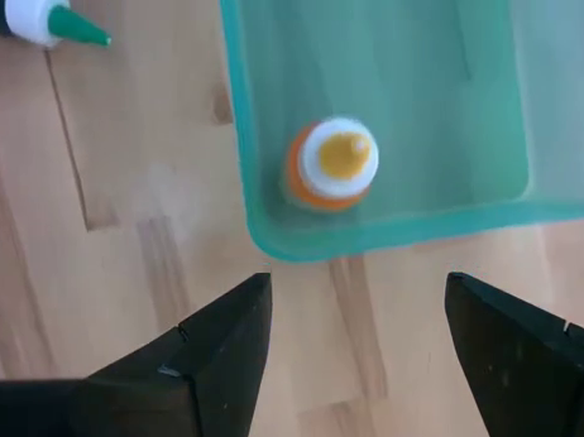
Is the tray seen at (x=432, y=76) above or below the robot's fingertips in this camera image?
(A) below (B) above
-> B
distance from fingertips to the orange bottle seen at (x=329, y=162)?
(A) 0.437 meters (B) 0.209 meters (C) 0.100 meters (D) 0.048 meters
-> D
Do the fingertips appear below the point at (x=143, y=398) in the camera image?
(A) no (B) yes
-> A
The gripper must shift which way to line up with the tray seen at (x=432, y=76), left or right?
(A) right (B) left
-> A
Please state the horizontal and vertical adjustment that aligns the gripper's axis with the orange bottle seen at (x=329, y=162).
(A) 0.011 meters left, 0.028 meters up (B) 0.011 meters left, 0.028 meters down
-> A
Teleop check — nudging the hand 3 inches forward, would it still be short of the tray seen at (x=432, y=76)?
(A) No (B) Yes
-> B
